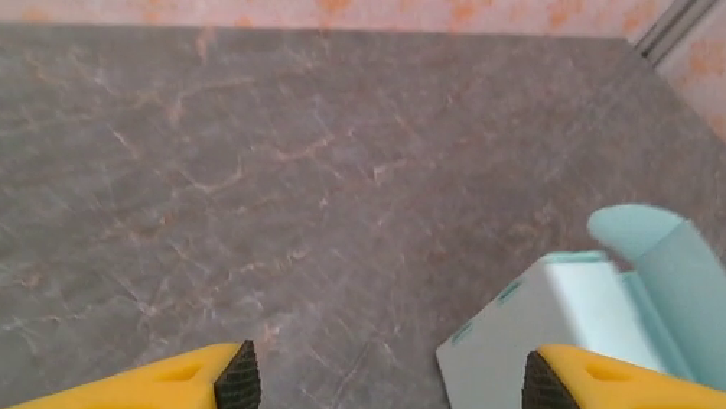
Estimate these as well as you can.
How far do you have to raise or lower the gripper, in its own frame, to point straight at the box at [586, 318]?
down: 88 mm
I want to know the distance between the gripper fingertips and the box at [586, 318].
164 mm
